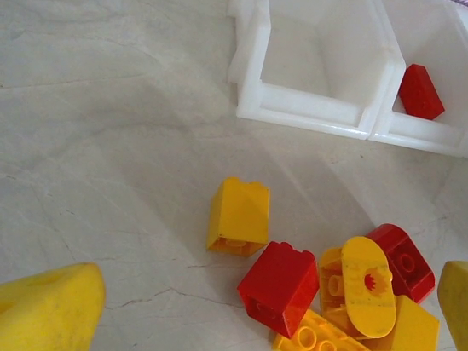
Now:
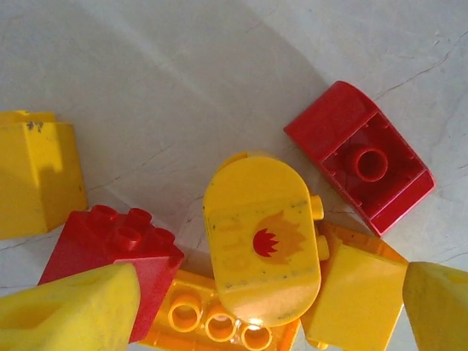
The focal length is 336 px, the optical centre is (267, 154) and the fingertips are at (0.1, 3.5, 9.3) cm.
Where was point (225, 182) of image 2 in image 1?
[352, 244]
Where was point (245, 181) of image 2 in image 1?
[360, 246]
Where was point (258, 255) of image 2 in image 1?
[366, 288]
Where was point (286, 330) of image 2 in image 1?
out of view
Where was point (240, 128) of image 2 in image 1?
[335, 234]
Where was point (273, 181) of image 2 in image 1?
[372, 250]
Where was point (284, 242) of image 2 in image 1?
[378, 284]
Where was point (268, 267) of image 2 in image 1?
[371, 297]
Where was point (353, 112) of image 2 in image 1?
[397, 234]
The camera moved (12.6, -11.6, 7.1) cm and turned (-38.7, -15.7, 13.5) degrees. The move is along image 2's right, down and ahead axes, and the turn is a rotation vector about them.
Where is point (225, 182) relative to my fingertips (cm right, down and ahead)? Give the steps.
Match in image 1: (352, 244)
Lens distortion: small
With the camera's turn undone = (352, 244) rotated by (38.7, 15.7, -13.5) degrees = (468, -39)
Disparity in x = 468 − 225 = 243 px
Pixels from centre = 468 − 267 = 201 px
Depth = (focal length × move right − pixels from centre × move ahead) ÷ disparity = (336 × 12.6 − 201 × 7.1) ÷ 243 = (4233.6 − 1427.1) ÷ 243 = 2806.5 ÷ 243 = 11.5 cm
Right of the camera = (x − centre x) × depth ÷ focal length = (225 − 267) × 11.5 ÷ 336 = -1.4 cm
Down from the camera = (y − centre y) × depth ÷ focal length = (182 − 154) × 11.5 ÷ 336 = 1.0 cm
From the fingertips = (right, down, depth) − fingertips = (-1.4, 1.0, 11.5) − (0.1, 3.5, 9.3) = (-1.5, -2.5, 2.2) cm
Between the fingers? no
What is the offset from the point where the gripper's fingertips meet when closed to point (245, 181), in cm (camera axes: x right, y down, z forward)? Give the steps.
Match in image 1: (360, 246)
Lens distortion: small
With the camera's turn undone = (360, 246) rotated by (38.7, 15.7, -13.5) degrees = (479, -39)
Disparity in x = 479 − 245 = 234 px
Pixels from centre = 479 − 267 = 212 px
Depth = (focal length × move right − pixels from centre × move ahead) ÷ disparity = (336 × 12.6 − 212 × 7.1) ÷ 234 = (4233.6 − 1505.2) ÷ 234 = 2728.4 ÷ 234 = 11.7 cm
Right of the camera = (x − centre x) × depth ÷ focal length = (245 − 267) × 11.7 ÷ 336 = -0.8 cm
Down from the camera = (y − centre y) × depth ÷ focal length = (181 − 154) × 11.7 ÷ 336 = 0.9 cm
From the fingertips = (right, down, depth) − fingertips = (-0.8, 0.9, 11.7) − (0.1, 3.5, 9.3) = (-0.9, -2.6, 2.4) cm
Between the fingers? no
